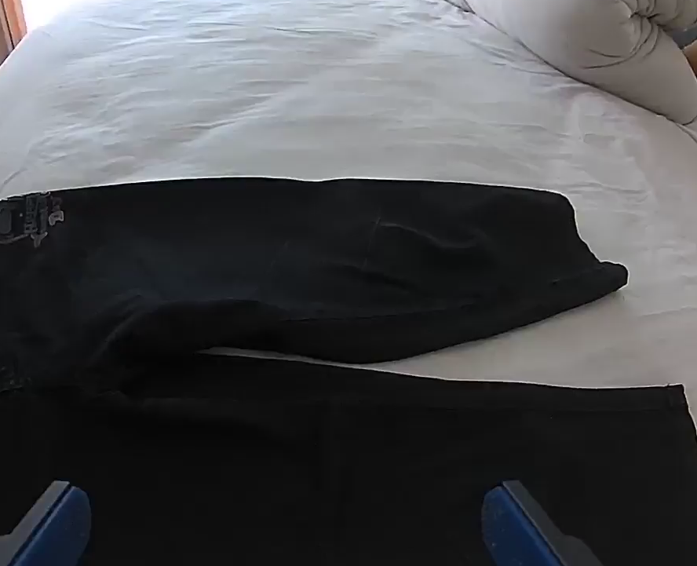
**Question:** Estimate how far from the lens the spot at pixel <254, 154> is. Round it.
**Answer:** 56 centimeters

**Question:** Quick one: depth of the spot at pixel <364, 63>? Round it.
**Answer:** 84 centimeters

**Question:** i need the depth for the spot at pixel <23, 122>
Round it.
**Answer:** 58 centimeters

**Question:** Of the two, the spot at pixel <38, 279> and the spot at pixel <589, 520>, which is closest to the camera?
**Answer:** the spot at pixel <589, 520>

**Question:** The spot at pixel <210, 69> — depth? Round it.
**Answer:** 75 centimeters

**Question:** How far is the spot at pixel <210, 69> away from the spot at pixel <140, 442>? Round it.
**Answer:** 69 centimeters

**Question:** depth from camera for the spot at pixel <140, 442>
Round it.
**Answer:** 26 centimeters

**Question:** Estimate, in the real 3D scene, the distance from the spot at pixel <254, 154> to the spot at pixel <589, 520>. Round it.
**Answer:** 51 centimeters

